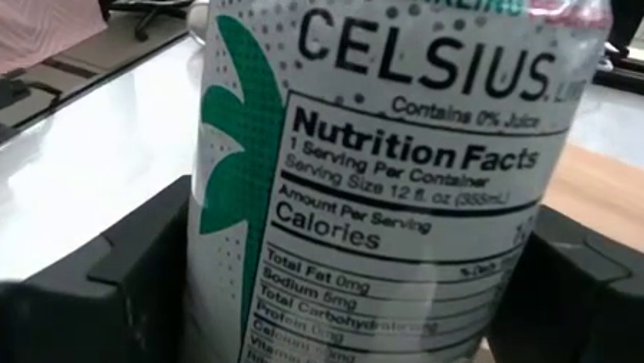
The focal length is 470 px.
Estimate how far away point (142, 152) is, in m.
0.338
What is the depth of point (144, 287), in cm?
6.8
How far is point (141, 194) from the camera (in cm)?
30.1
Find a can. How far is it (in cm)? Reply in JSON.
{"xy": [412, 12], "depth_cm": 5.1}
